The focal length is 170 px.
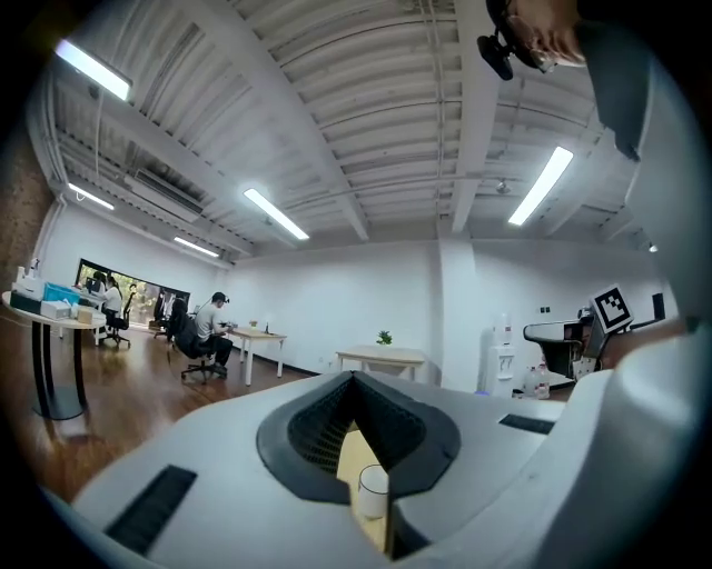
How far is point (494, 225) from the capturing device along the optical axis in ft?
7.529

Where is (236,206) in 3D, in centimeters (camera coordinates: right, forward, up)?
(-180.7, 215.6, 119.8)

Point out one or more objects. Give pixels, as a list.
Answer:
- cup [374, 490]

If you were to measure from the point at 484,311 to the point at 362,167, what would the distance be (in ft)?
8.771

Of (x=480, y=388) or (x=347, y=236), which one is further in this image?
(x=347, y=236)

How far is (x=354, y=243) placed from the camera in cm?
308.1

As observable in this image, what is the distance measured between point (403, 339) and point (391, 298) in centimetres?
68.5

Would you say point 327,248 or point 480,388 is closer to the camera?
point 480,388

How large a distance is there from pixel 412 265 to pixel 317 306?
72.73 inches

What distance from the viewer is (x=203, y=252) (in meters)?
3.481

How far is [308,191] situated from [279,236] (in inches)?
47.19

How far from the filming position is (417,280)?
103.58 inches

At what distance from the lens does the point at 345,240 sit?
10.385ft

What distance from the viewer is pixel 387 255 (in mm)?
2889

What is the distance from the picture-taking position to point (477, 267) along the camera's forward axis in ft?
7.667

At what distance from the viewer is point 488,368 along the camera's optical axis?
1851mm

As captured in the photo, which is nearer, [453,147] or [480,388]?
[453,147]

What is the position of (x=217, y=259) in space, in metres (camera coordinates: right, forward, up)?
(-3.740, 3.870, 0.666)
